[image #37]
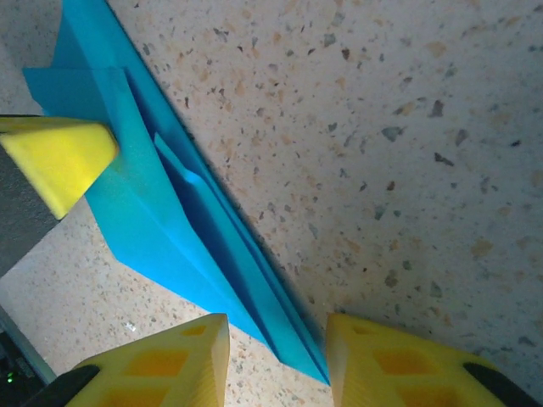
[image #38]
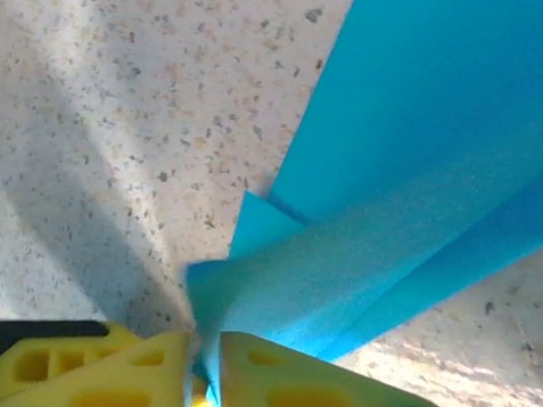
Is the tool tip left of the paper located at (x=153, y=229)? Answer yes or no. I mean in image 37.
No.
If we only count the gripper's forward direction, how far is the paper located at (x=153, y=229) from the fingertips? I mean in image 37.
5 cm or so.
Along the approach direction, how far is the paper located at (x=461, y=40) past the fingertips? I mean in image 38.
About 3 cm, forward only.
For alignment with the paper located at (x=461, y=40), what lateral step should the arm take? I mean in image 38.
Estimate: 5 cm right.
